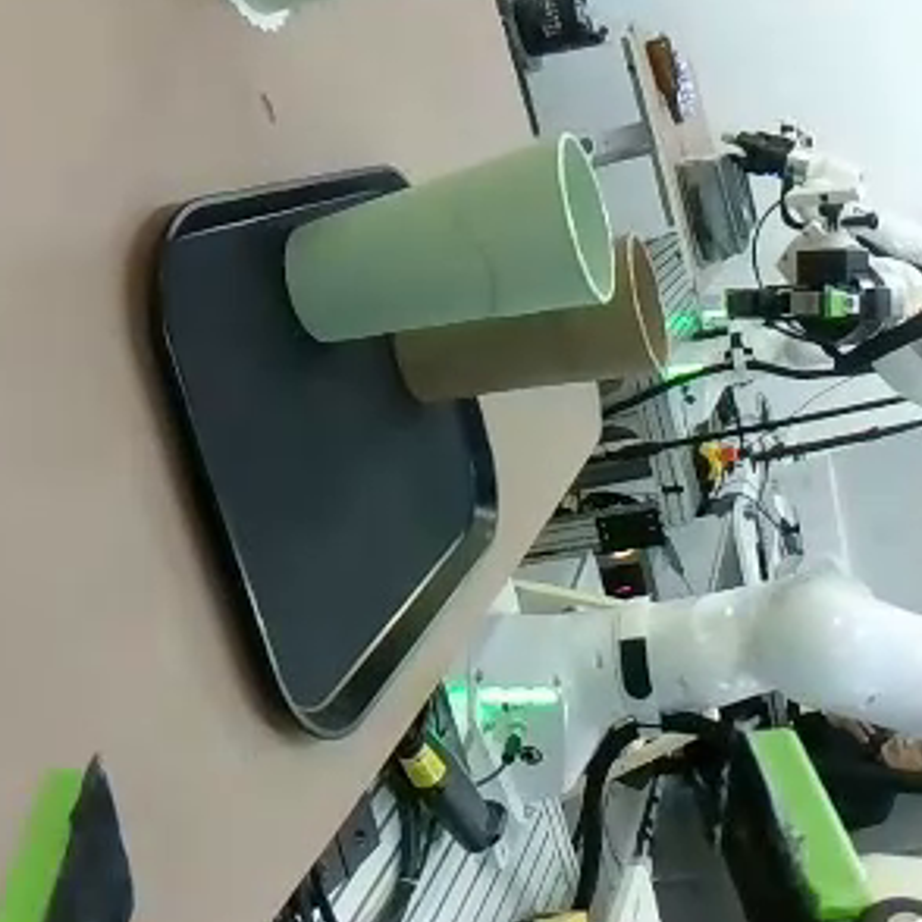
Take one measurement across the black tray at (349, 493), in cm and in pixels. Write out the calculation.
Actual size ≈ 26.3 cm
Edges: (254, 192), (404, 657)
Size in the image = √((404 - 254)² + (657 - 192)²) = 489 px
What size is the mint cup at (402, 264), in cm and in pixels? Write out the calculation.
Actual size ≈ 17.4 cm
Edges: (288, 293), (608, 213)
Size in the image = √((608 - 288)² + (293 - 213)²) = 330 px
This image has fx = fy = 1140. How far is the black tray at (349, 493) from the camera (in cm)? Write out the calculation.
Depth = focal length · actual size / size in the image = 1140 · 26.3 / 489 = 61.3 cm
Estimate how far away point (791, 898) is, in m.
0.11
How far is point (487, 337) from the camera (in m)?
0.67
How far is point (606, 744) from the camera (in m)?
1.14
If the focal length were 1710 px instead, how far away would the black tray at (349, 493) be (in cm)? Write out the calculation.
Depth = focal length · actual size / size in the image = 1710 · 26.3 / 489 = 92.0 cm
